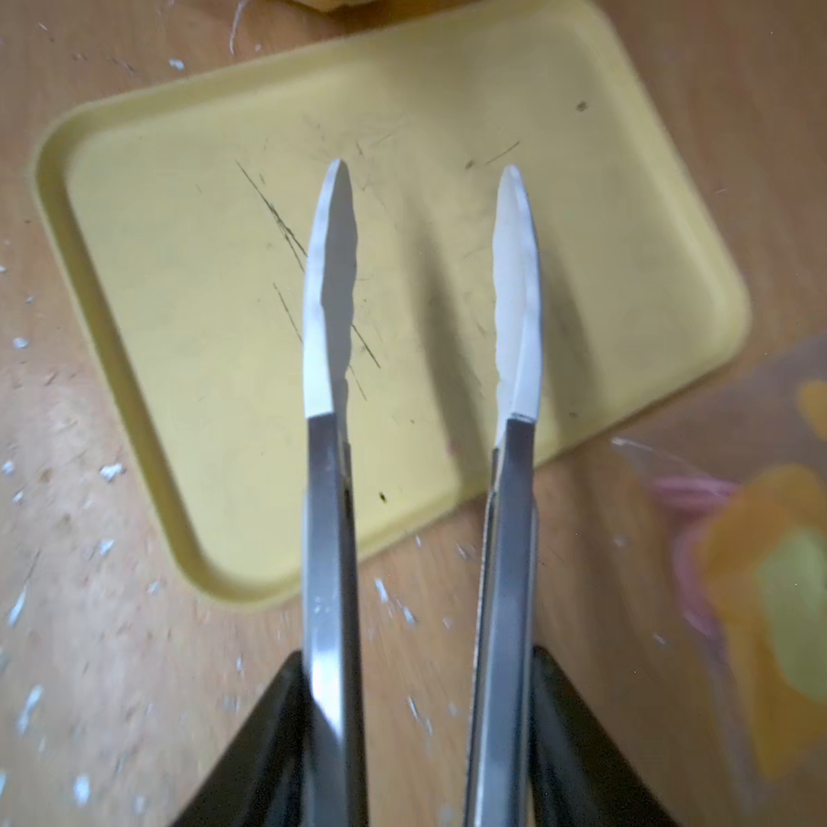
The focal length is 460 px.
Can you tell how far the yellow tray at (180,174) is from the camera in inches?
8.6 inches

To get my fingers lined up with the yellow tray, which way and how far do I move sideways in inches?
4.3 inches left

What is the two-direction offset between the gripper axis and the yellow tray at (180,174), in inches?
4.3 inches left / 3.3 inches up

